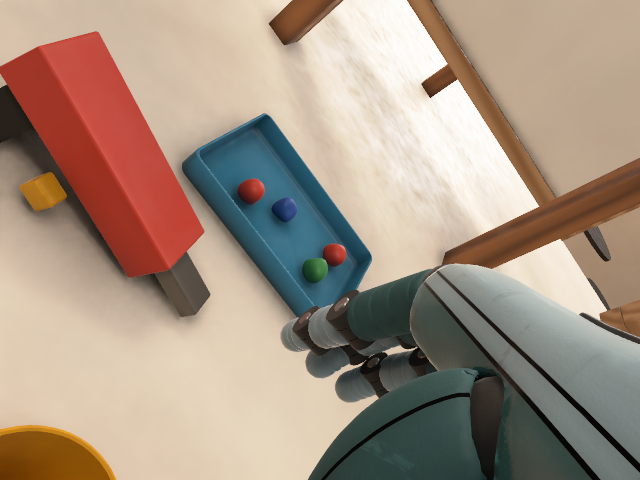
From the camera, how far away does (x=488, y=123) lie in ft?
3.362

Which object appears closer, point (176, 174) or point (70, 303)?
point (70, 303)

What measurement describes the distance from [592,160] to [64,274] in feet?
3.228

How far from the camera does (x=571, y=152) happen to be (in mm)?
1005

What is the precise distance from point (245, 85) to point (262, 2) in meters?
0.231

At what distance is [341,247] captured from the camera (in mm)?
581

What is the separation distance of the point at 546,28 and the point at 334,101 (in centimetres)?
43.4

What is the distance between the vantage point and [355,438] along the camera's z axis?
0.082 metres

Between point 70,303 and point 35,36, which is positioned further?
point 35,36

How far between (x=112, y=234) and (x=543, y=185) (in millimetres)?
922

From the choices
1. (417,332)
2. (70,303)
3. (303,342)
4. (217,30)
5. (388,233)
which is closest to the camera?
(417,332)

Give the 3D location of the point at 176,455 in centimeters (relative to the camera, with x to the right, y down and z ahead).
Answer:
(-9.9, 14.9, 34.8)

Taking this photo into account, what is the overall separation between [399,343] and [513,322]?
87 mm

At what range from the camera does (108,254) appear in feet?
1.242

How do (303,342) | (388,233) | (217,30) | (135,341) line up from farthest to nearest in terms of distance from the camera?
1. (388,233)
2. (217,30)
3. (135,341)
4. (303,342)

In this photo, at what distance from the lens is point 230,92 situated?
605mm

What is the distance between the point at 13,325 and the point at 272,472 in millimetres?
222

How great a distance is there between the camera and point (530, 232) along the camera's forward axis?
0.776 m

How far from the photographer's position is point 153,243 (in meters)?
0.350

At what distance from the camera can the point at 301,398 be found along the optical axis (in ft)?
1.525

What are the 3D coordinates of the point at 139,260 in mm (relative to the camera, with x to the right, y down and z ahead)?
(-129, 15, 361)

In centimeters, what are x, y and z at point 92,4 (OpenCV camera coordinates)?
(-22.0, -22.8, 48.9)

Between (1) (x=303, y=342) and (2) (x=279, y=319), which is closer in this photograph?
(1) (x=303, y=342)
